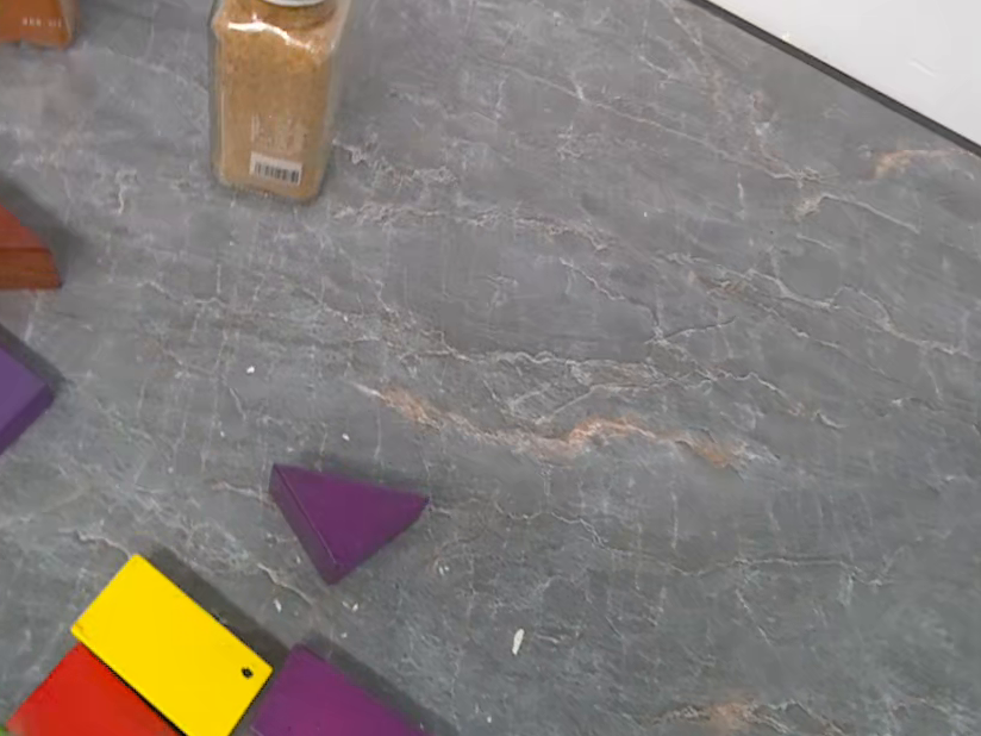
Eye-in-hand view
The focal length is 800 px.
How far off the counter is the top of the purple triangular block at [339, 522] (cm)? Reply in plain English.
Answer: The top of the purple triangular block at [339, 522] is 3 centimetres above the counter.
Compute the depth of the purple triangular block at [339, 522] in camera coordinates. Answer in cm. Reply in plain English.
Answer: The depth at the purple triangular block at [339, 522] is 28 centimetres.
